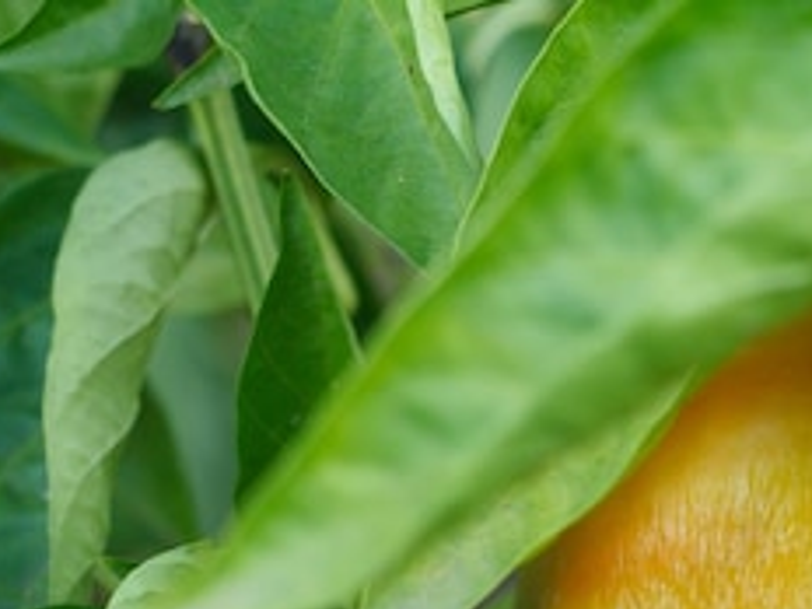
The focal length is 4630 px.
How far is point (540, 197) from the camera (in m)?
0.369
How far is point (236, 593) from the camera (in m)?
0.362
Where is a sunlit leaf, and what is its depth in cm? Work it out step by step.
Location: (110, 334)
Edges: (54, 596), (155, 141)
Apparent size = sqrt((155 - 54)^2 + (596 - 141)^2) = 466 px
Real size: about 5.3 cm
Distance from the camera = focal length * real size / apparent size = 4630 * 5.3 / 466 = 52.7 cm
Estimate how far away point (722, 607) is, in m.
0.463
